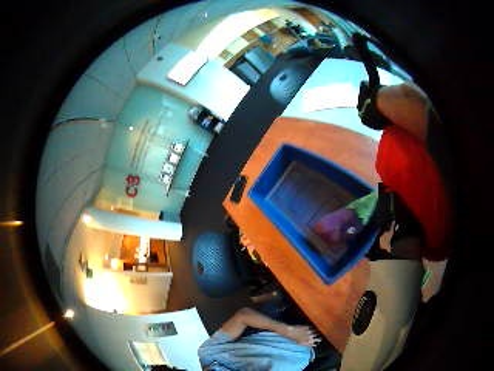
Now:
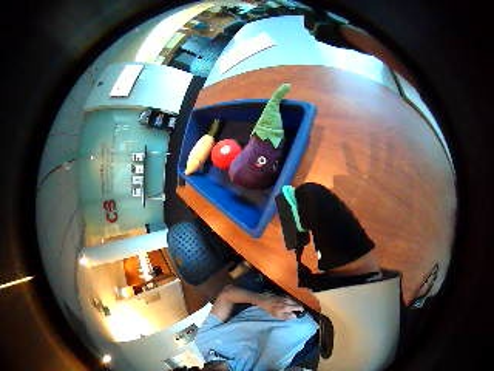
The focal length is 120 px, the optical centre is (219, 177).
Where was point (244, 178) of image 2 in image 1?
[331, 234]
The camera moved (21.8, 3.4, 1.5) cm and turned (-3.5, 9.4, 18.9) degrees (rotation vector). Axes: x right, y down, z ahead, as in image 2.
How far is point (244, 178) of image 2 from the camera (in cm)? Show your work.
Same point in image 1: (331, 234)
Lens distortion: too large to triangulate
Estimated depth ≈ 24.1 cm
